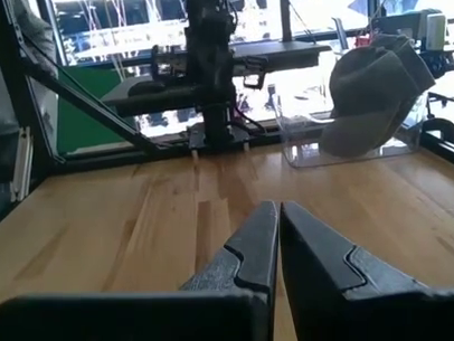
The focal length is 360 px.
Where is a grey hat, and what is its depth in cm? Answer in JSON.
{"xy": [381, 77], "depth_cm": 58.3}
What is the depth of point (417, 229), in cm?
42.0
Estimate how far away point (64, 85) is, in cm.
70.2
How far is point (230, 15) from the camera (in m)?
0.57
